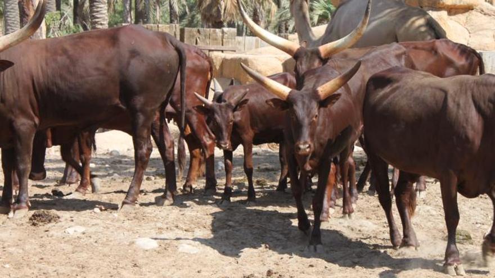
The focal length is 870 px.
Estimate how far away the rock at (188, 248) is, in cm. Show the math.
Edges: (178, 246), (199, 251)
Real size ≈ 21.6 cm
Size in the image = √((199 - 178)² + (251 - 246)²) = 22 px
Depth = focal length × real size / size in the image = 870 × 21.6 / 22 = 854.2 cm
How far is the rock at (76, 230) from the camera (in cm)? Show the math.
Edges: (64, 230), (85, 230)
Real size ≈ 23.2 cm
Size in the image = 85 - 64 = 21 px
Depth = focal length × real size / size in the image = 870 × 23.2 / 21 = 961.1 cm
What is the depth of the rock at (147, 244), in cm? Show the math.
Edges: (134, 242), (158, 244)
Real size ≈ 25.0 cm
Size in the image = √((158 - 134)² + (244 - 242)²) = 24 px
Depth = focal length × real size / size in the image = 870 × 25.0 / 24 = 906.2 cm
